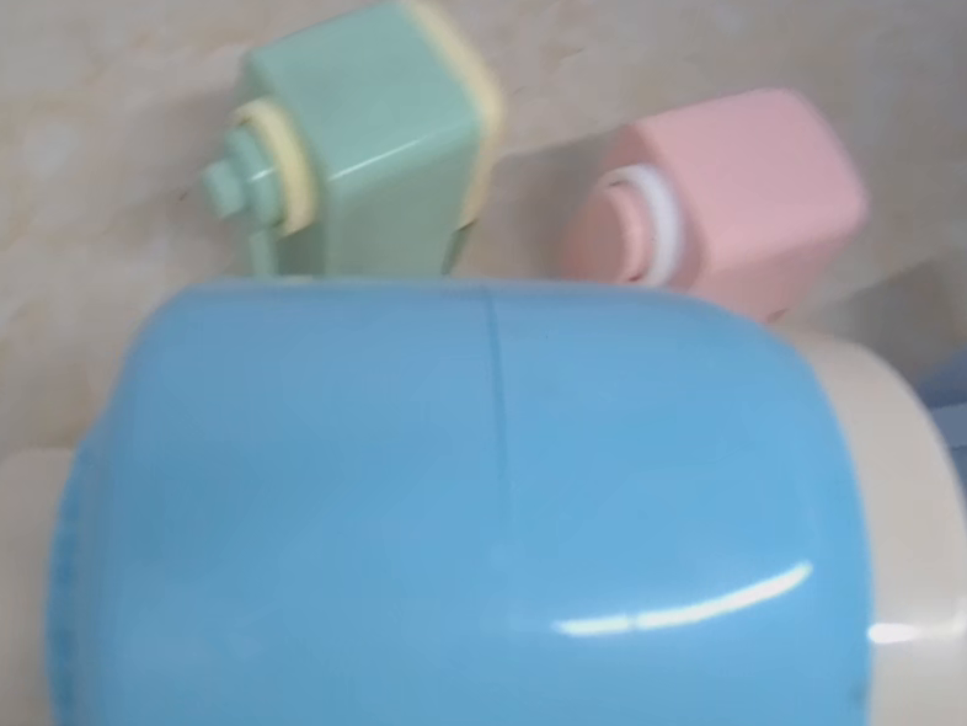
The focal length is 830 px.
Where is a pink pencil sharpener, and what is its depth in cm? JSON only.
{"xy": [726, 203], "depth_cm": 22.6}
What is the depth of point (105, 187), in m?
0.283
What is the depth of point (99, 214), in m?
0.278
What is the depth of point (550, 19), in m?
0.358
